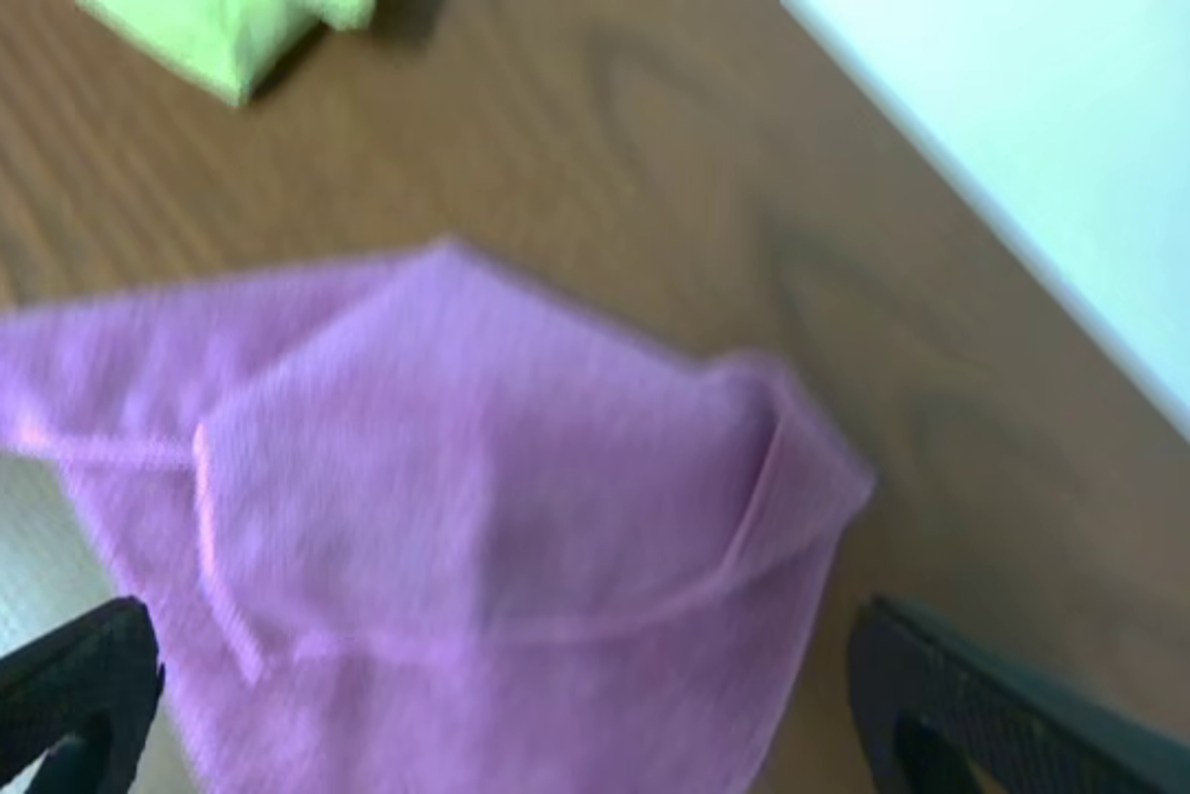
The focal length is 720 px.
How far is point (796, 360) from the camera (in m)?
0.283
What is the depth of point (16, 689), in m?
0.073
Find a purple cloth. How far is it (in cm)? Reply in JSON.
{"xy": [466, 521], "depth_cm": 24.3}
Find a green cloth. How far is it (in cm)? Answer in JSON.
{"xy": [221, 40], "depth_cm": 24.2}
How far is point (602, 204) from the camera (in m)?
0.282
